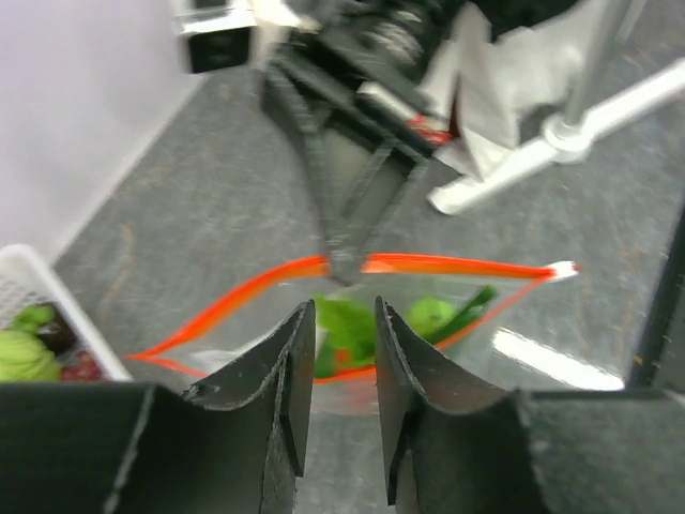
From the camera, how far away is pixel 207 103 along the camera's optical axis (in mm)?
676

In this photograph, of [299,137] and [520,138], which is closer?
[299,137]

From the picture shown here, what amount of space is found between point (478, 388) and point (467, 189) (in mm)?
453

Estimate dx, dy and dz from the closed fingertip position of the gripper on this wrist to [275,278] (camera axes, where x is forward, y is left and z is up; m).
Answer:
(0.088, 0.040, 0.007)

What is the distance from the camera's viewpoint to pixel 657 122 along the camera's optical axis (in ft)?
1.692

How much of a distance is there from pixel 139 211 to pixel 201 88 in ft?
0.784

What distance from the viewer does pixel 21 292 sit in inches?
19.62

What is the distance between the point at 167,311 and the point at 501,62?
0.467m

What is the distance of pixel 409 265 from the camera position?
237 millimetres

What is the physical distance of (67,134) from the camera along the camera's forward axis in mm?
563

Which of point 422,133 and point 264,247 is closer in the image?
point 422,133

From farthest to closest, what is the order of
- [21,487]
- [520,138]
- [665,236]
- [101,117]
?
1. [101,117]
2. [520,138]
3. [665,236]
4. [21,487]

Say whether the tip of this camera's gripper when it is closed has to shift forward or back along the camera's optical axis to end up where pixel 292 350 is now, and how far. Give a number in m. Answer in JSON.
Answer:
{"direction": "back", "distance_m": 0.051}

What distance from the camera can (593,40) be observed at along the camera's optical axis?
1.278 ft

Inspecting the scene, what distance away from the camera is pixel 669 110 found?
0.519 m

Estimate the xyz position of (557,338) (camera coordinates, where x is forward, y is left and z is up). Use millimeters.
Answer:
(434, -217, -84)

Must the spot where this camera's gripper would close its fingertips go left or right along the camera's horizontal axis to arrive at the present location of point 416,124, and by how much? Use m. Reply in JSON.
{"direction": "right", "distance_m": 0.037}

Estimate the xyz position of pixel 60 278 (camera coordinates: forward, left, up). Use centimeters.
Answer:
(58.1, 40.3, -2.9)

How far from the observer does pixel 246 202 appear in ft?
1.897

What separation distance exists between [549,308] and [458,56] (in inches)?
10.76

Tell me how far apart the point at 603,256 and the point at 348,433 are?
13.27 inches

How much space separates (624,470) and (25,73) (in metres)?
0.662

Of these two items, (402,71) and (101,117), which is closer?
(402,71)

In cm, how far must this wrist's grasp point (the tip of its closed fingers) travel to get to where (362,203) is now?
9.6

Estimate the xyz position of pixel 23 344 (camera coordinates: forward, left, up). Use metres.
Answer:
(0.426, 0.335, -0.088)

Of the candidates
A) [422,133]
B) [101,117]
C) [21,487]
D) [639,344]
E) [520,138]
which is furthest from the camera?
[101,117]

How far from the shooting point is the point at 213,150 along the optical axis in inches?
24.80
